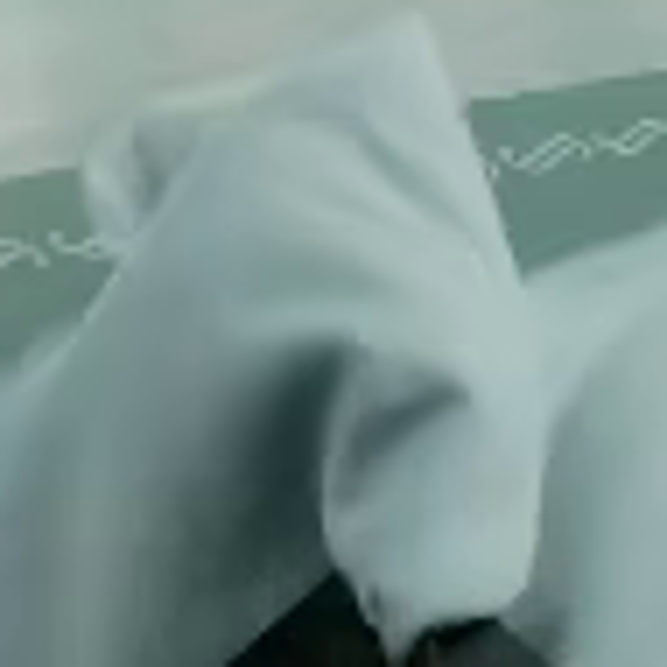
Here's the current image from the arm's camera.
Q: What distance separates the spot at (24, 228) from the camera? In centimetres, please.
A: 42 centimetres
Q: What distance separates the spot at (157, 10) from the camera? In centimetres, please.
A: 44 centimetres
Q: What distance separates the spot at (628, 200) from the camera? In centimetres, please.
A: 51 centimetres
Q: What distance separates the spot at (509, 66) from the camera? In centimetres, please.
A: 50 centimetres
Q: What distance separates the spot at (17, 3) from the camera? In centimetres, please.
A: 43 centimetres
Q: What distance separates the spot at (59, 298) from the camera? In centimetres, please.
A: 42 centimetres
